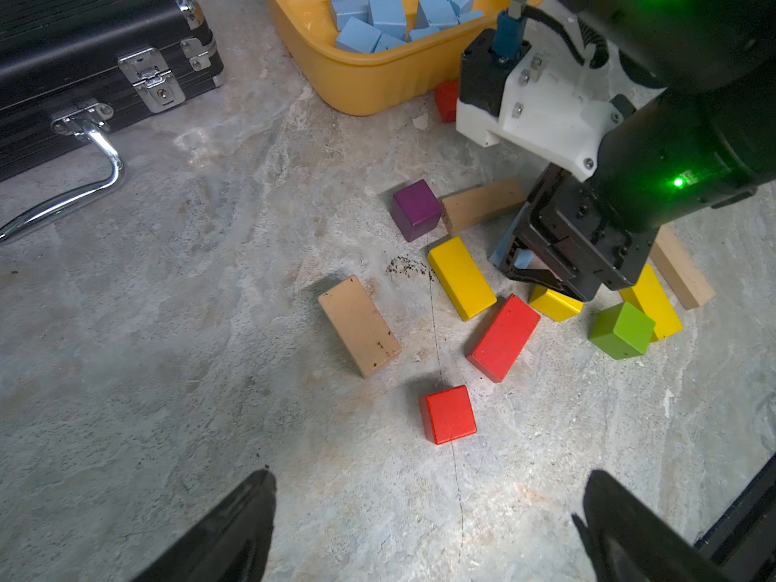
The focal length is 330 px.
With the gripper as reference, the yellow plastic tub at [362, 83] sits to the left.
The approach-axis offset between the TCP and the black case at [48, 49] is 17.2 cm.
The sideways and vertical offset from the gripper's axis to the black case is 22.5 cm left and 12.3 cm up.
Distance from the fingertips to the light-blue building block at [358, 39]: 32.5 cm.
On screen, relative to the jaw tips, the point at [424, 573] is lower.
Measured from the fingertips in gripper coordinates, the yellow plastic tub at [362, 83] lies 5.3 cm left, 11.2 cm up and 23.9 cm forward.
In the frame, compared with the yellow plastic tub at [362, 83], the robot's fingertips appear lower.
